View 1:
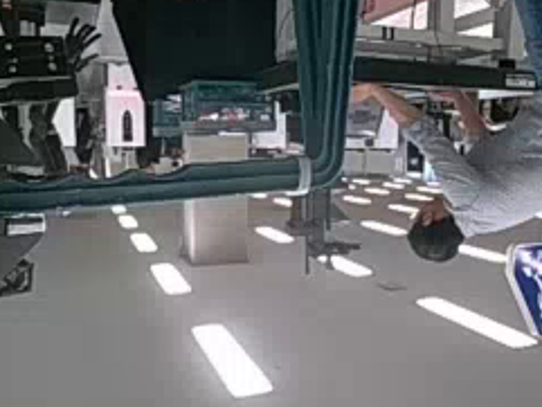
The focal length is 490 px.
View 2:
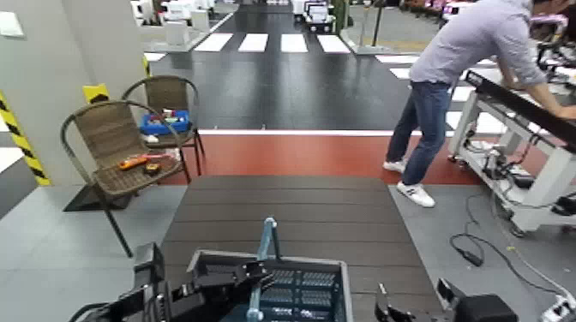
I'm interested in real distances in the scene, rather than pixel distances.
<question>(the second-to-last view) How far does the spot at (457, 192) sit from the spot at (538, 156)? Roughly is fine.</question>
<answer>28 cm.</answer>
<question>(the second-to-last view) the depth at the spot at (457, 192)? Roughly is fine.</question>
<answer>170 cm.</answer>
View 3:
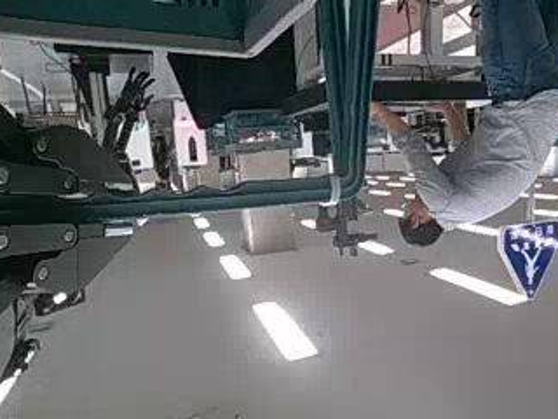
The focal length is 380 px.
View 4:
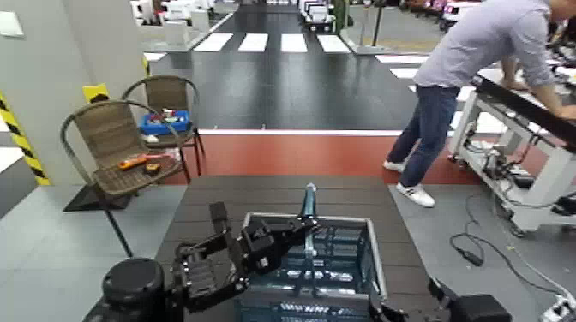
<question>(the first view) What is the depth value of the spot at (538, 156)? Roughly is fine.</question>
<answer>168 cm.</answer>
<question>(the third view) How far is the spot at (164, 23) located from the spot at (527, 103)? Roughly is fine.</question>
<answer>146 cm.</answer>
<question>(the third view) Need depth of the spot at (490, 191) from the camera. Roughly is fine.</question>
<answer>152 cm.</answer>
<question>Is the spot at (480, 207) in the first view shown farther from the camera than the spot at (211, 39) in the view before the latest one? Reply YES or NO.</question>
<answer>YES.</answer>
